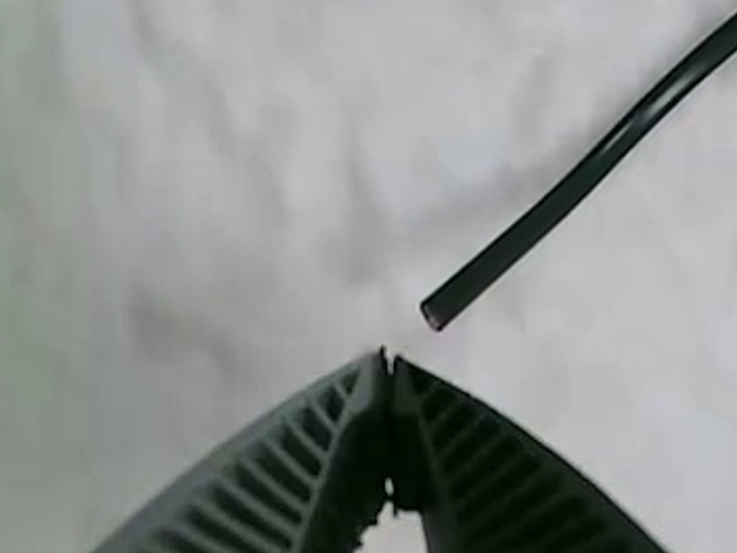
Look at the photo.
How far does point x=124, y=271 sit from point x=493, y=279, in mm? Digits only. 63
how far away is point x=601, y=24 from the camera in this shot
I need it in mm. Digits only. 148
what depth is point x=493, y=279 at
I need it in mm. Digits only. 145
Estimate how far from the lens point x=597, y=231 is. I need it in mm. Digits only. 150
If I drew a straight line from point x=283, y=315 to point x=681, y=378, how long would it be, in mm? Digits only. 64
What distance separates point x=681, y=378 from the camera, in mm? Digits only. 149
